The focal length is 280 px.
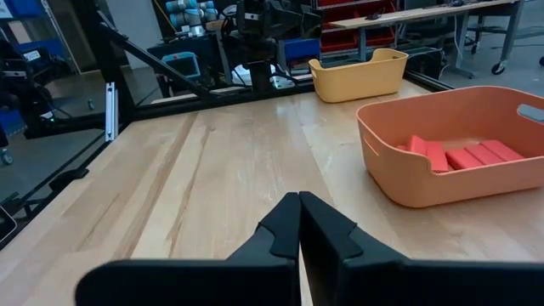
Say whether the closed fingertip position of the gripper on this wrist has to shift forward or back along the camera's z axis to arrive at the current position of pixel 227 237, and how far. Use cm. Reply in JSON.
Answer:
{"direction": "forward", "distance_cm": 19.5}

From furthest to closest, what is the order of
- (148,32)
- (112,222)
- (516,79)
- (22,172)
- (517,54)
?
(148,32) > (517,54) > (516,79) > (22,172) > (112,222)

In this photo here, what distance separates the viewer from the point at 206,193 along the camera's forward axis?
386 mm

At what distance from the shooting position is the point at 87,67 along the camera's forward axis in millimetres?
4925

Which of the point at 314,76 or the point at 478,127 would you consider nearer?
the point at 478,127

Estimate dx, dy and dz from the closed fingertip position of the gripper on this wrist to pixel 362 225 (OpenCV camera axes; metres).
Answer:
(0.083, 0.057, 0.182)

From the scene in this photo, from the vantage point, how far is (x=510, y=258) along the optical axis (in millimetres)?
233

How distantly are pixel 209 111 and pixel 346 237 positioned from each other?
0.67 m

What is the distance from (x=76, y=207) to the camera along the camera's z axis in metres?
0.40

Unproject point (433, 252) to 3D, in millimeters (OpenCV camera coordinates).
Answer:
(145, 90, 251)

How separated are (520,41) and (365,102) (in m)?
4.10

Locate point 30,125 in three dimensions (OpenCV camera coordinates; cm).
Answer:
(-63.8, -7.6, 70.9)

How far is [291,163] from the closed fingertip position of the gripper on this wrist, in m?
0.31

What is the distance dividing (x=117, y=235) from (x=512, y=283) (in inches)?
14.94

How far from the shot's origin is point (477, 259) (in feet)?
0.78

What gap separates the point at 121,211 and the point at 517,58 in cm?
444.0

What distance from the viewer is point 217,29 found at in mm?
2587

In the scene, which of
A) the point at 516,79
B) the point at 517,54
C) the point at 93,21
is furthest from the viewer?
the point at 517,54

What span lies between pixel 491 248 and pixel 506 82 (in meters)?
3.36

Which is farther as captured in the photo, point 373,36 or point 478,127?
point 373,36

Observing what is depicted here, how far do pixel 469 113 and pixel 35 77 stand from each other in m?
0.93

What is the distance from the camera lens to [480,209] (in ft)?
0.93

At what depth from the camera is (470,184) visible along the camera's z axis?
10.83 inches

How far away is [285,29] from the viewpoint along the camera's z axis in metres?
0.50

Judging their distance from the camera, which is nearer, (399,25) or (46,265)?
(46,265)

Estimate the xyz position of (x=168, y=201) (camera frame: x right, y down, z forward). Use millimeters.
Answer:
(-148, 65, 382)

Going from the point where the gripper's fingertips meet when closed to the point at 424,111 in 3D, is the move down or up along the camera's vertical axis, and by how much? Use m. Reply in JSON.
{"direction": "up", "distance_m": 0.077}
